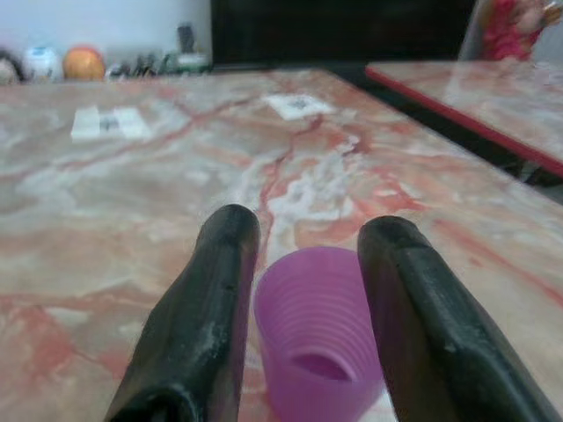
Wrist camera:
Range to the spot at column 307, row 178, in m?
Somewhere near 0.407m.
I'd like the distance from the camera to the spot at column 35, row 385. (in m)
0.198m from the camera.
Which lies at a shorter distance from the camera: the spot at column 373, row 276 or the spot at column 279, row 241?
I'd say the spot at column 373, row 276.
distance from camera to the spot at column 171, row 59, in m?
Its depth is about 1.147m.
What distance is the spot at column 99, row 180 from the camera at, in m?
I'd estimate 0.373m.
How far off is the spot at column 225, row 191 from whoever took this picture, in m?
The spot at column 225, row 191 sits about 0.373m away.
